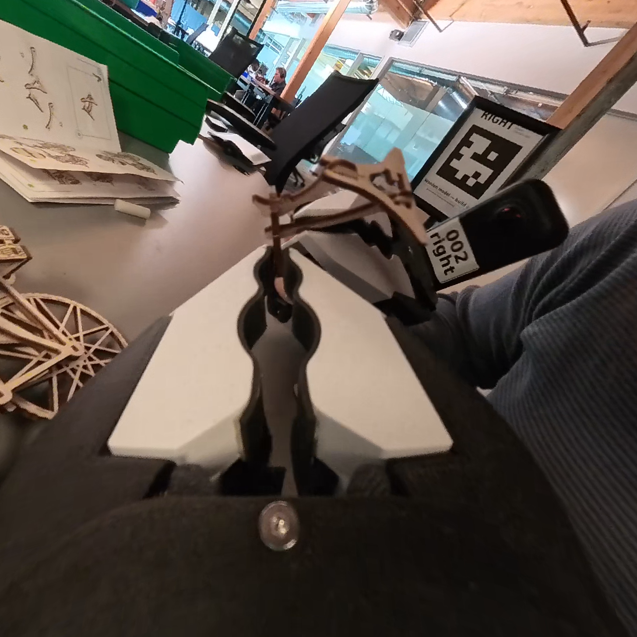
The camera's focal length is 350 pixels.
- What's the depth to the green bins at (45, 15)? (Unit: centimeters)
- ~29 cm.
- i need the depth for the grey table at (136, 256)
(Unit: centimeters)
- ~24 cm.
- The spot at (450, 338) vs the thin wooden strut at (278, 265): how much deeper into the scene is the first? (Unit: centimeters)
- ~24 cm.
